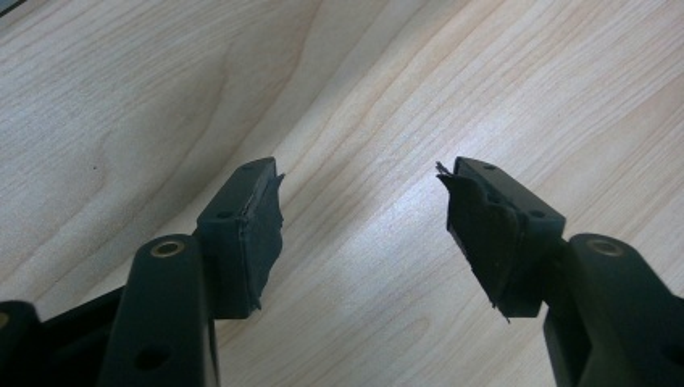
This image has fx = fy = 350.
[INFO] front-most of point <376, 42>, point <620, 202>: point <376, 42>
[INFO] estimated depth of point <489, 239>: 8.7 cm
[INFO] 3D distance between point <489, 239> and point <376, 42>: 9.1 cm
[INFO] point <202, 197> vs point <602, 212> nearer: point <202, 197>
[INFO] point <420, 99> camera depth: 14.2 cm
